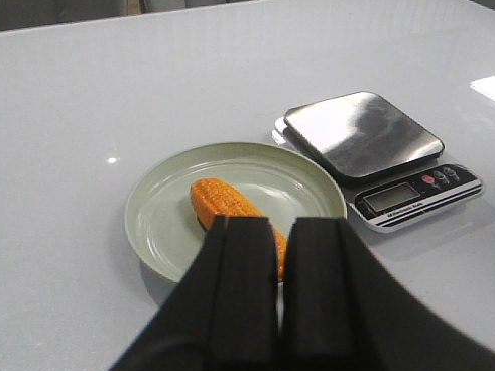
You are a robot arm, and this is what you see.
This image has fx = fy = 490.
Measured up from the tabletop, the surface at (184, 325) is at twenty-seven centimetres.
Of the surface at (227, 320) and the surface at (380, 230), the surface at (227, 320) is higher.
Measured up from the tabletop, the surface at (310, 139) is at four centimetres.
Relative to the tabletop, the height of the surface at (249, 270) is twenty-six centimetres.
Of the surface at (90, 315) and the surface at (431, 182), the surface at (90, 315) is lower.
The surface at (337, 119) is four centimetres above the tabletop.
